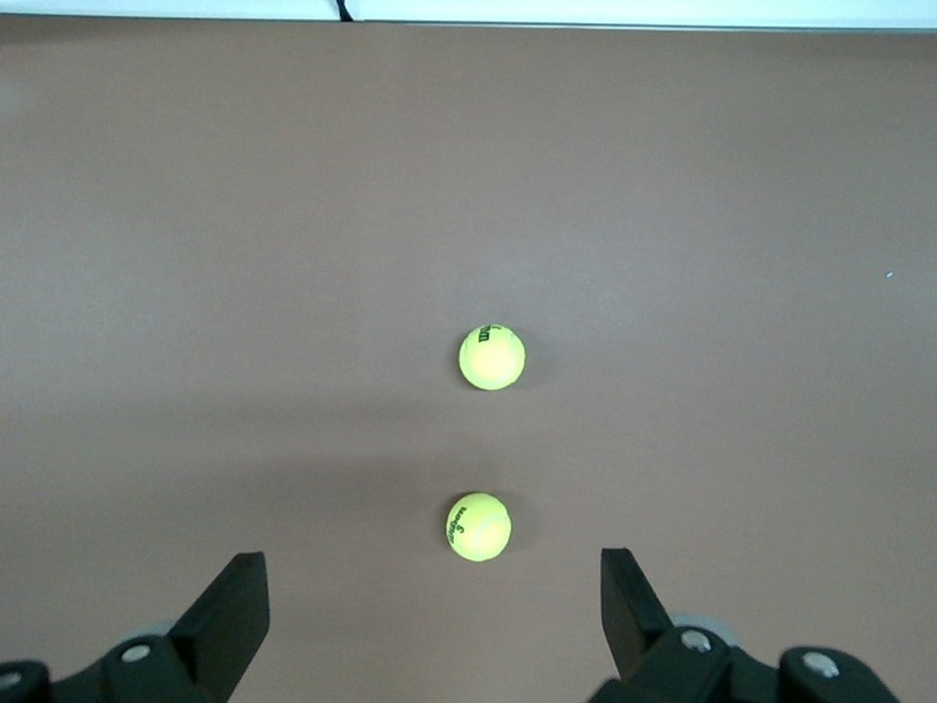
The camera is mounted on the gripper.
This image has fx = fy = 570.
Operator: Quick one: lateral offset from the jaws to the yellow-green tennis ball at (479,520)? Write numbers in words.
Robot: Right: twenty-two millimetres
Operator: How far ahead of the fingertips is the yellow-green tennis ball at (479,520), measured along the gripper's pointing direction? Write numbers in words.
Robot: Three hundred ninety millimetres
